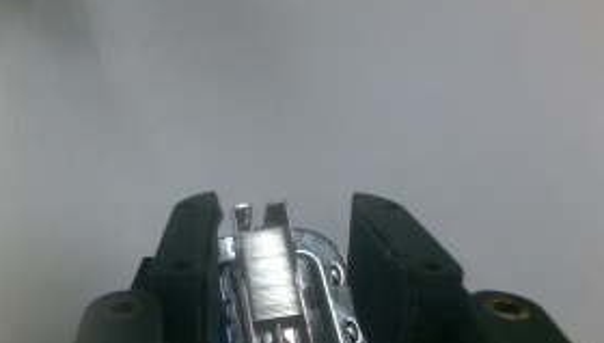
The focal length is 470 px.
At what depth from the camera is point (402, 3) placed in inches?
9.80

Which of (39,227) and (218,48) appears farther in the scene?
(218,48)

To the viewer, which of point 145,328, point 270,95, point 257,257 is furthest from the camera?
point 270,95

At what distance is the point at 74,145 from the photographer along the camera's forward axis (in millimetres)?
177

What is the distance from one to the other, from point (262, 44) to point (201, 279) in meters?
0.17

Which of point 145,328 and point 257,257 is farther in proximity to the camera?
point 257,257

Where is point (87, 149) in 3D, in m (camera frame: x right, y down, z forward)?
(-0.084, -0.009, 0.176)

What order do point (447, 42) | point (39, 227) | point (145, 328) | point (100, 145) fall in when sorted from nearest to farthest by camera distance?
point (145, 328) < point (39, 227) < point (100, 145) < point (447, 42)

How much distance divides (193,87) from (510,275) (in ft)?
0.46

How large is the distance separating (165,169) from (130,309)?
11.3 cm

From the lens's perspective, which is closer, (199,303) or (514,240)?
(199,303)

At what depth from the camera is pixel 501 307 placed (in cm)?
7.2

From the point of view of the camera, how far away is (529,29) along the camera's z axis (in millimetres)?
246

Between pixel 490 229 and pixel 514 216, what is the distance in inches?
0.44

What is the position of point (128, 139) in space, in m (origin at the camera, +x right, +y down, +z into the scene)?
(-0.069, -0.013, 0.181)

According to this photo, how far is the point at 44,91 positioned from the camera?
7.53 inches

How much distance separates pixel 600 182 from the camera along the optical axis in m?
0.19

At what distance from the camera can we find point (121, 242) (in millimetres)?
155

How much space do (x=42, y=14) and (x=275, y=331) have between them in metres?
0.20

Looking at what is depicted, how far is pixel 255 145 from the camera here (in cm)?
18.6

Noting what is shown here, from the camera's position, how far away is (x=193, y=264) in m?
0.07

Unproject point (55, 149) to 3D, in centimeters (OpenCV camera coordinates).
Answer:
(-9.7, -0.9, 17.4)
